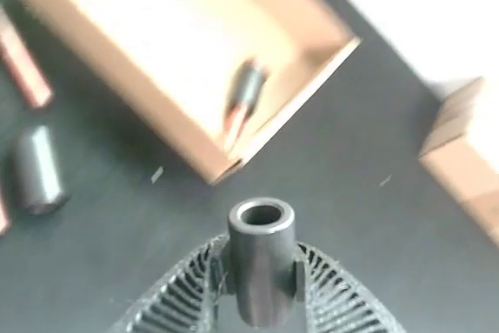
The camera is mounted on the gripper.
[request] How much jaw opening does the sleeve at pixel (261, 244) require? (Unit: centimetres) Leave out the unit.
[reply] 2.2
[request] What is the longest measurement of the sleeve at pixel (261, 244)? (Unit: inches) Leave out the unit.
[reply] 1.6
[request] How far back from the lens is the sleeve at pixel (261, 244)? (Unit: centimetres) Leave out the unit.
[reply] 10.8
